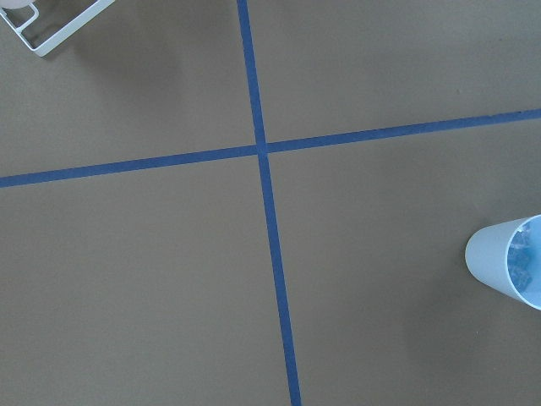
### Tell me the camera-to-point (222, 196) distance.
about 38.7 cm

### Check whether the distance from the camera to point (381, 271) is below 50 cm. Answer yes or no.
yes

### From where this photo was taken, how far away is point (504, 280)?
about 31.3 cm

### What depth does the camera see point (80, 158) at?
about 38.5 cm

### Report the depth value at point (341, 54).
about 39.6 cm

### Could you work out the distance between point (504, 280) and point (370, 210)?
about 12.9 cm

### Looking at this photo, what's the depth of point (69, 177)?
about 38.4 cm

